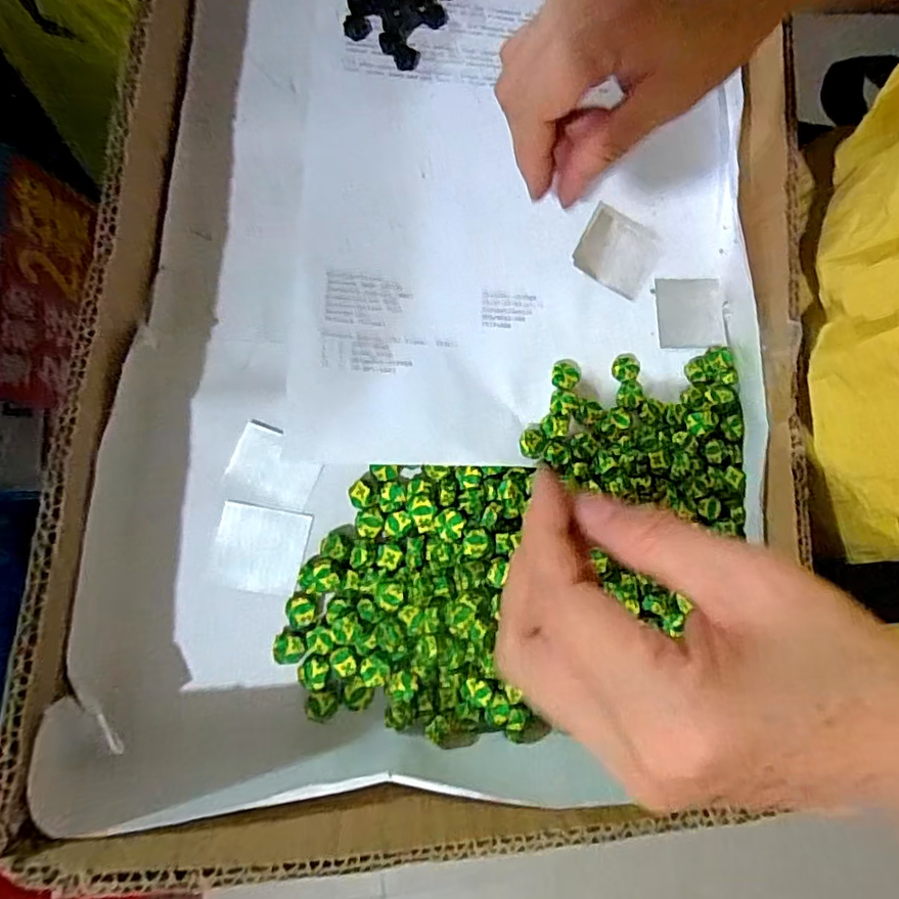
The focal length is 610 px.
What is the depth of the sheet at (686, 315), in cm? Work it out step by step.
Edge pixels: (656, 315), (724, 315)
Physical size ≈ 3.5 cm
Size in pixels = 724 - 656 = 68 px
Depth = focal length · physical size / size in pixels = 610 · 3.5 / 68 = 31.4 cm
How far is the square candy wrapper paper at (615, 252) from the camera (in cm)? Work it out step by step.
Edge pixels: (582, 232), (652, 273)
Physical size ≈ 4.1 cm
Size in pixels = √((652 - 582)² + (273 - 232)²) = 81 px
Depth = focal length · physical size / size in pixels = 610 · 4.1 / 81 = 30.9 cm
